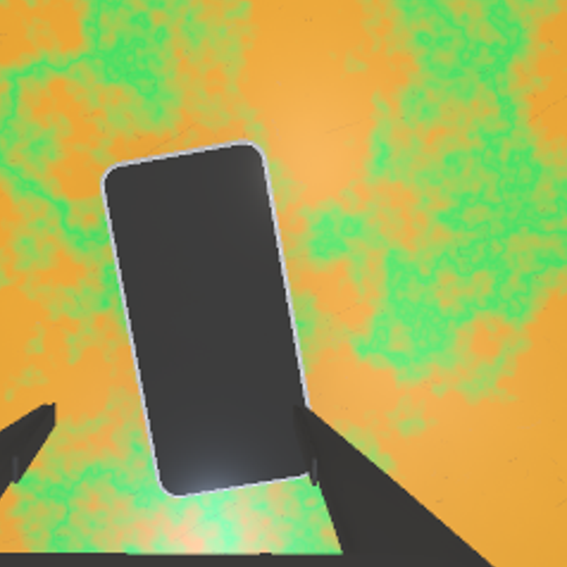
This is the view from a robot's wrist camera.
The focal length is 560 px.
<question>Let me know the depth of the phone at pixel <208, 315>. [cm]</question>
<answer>24 cm.</answer>
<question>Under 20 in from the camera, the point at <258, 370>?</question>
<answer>Yes.</answer>
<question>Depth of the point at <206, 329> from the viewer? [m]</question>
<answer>0.24 m.</answer>
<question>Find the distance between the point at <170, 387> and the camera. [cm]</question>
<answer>24 cm.</answer>
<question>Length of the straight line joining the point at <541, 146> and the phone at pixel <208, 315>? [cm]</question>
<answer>16 cm.</answer>
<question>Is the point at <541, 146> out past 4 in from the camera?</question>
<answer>Yes.</answer>
